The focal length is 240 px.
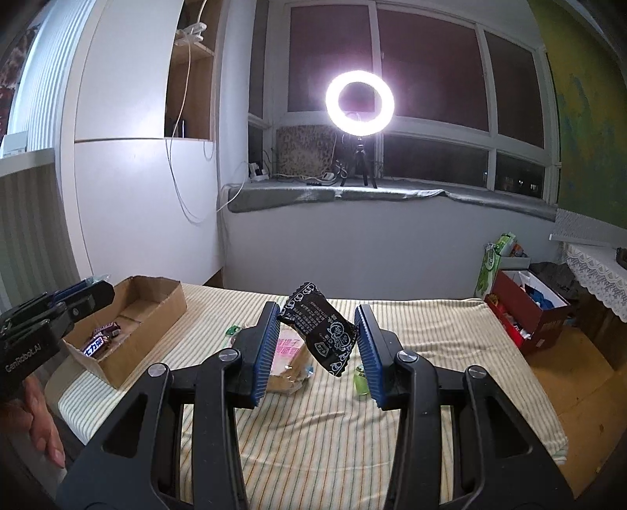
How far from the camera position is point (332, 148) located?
1.42 meters

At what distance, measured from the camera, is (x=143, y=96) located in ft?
1.35

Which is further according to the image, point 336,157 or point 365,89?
point 336,157

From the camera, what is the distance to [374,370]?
7.6 cm

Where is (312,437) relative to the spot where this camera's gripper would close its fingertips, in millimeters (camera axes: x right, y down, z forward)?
(-4, 175, 80)

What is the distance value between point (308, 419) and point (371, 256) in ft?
2.35

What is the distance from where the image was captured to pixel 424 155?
142.2cm

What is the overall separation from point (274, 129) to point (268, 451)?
1.62 m

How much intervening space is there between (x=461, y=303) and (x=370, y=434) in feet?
1.17

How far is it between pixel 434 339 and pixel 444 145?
1495mm

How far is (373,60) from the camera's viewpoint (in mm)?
1232

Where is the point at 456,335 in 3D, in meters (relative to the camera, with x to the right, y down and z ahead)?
(0.253, 0.156, 0.358)

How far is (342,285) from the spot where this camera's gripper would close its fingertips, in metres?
0.83

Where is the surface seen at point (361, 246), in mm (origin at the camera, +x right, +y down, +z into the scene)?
(172, -4, 887)

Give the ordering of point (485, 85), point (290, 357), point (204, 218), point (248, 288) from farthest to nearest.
point (485, 85) → point (248, 288) → point (204, 218) → point (290, 357)

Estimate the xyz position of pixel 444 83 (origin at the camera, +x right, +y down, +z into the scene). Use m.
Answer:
(0.916, -1.153, 1.222)

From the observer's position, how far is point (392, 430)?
0.21 meters

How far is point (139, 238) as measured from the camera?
1.636ft

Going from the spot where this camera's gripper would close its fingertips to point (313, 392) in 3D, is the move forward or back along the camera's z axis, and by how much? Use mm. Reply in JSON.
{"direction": "forward", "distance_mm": 147}

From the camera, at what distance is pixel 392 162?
57.95 inches

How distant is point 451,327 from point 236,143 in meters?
1.06

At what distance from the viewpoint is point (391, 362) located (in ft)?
0.24

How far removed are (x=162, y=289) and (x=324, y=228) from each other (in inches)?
23.38

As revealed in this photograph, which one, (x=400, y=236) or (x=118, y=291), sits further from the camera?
(x=400, y=236)

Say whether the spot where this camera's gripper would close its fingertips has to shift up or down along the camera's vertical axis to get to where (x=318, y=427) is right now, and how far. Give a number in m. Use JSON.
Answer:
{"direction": "down", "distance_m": 0.171}

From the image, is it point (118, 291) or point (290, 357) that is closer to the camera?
point (290, 357)

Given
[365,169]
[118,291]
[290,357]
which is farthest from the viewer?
[365,169]
